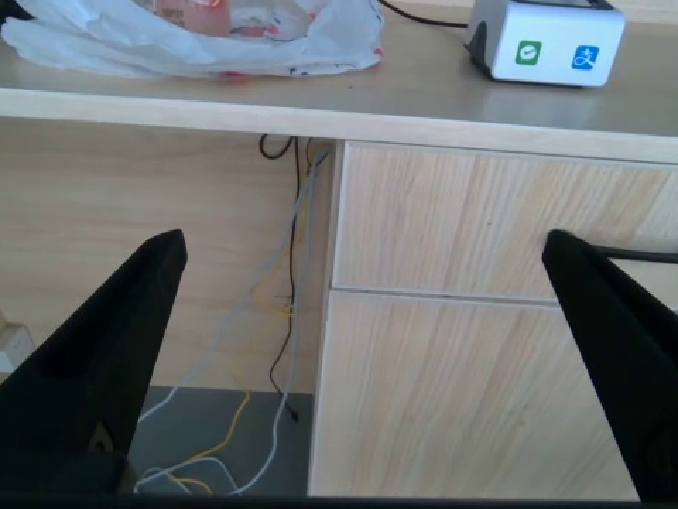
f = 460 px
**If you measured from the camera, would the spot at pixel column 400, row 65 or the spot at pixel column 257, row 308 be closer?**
The spot at pixel column 400, row 65

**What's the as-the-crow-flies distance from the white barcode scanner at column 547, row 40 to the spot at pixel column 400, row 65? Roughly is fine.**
Around 0.12 m

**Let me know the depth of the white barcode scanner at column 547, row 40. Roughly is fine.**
Around 0.37 m

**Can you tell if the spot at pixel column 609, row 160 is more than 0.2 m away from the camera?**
Yes

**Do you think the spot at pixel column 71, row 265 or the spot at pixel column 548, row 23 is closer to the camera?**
The spot at pixel column 548, row 23

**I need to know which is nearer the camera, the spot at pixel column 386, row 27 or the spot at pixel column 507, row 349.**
The spot at pixel column 507, row 349

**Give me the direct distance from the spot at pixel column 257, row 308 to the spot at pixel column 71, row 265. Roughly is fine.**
Around 0.44 m

